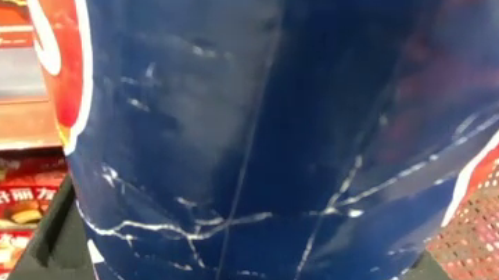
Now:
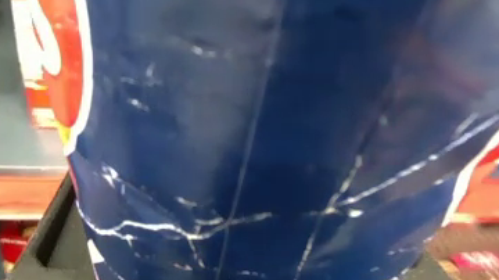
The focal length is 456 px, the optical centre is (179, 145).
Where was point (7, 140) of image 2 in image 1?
out of view
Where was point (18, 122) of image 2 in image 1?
out of view
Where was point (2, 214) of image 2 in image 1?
out of view
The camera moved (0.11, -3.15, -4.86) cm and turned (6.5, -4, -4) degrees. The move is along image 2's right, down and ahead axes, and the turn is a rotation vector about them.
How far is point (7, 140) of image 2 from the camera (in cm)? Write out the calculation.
Same point in image 1: out of view, so can't triangulate
Depth ~ 43.1 cm
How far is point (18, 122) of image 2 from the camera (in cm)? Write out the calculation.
Same point in image 1: out of view, so can't triangulate
Depth ~ 45.1 cm
